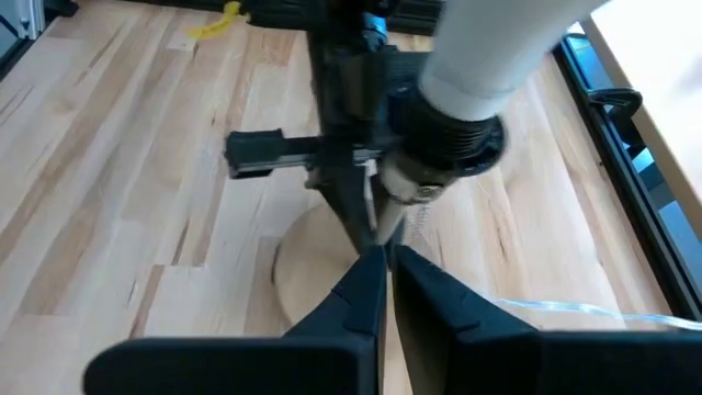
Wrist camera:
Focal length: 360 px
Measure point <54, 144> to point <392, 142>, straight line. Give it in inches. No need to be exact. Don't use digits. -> Fifteen inches
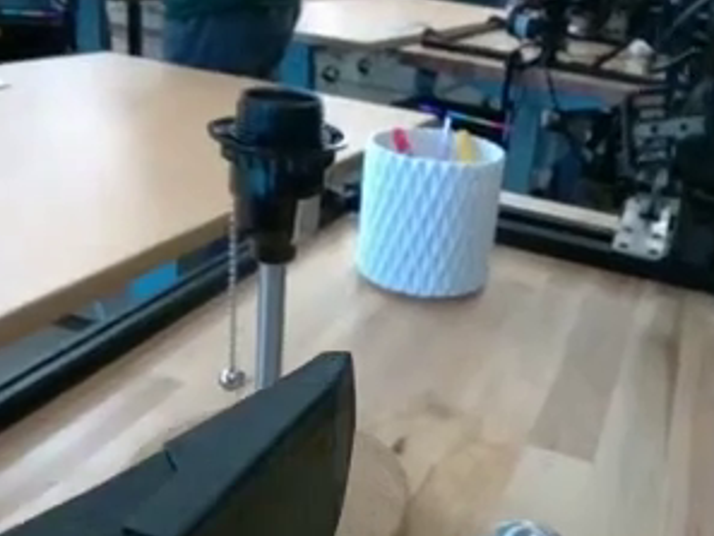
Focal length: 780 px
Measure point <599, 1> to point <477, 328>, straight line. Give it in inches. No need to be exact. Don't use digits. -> Eighty-two inches
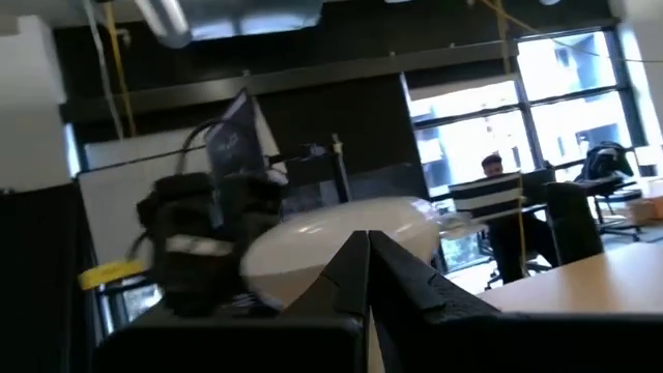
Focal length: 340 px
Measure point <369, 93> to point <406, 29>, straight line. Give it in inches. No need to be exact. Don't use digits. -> Thirty-two inches
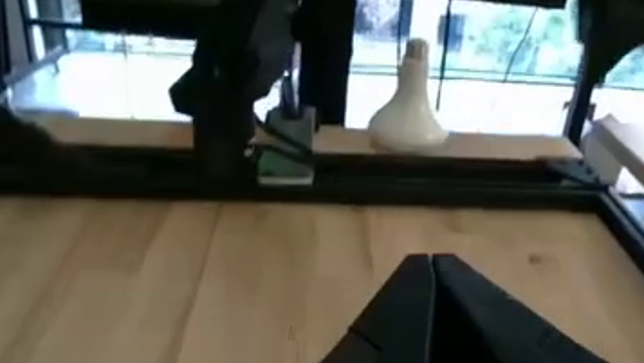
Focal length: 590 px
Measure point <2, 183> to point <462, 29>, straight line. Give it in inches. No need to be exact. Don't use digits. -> One hundred eighteen inches
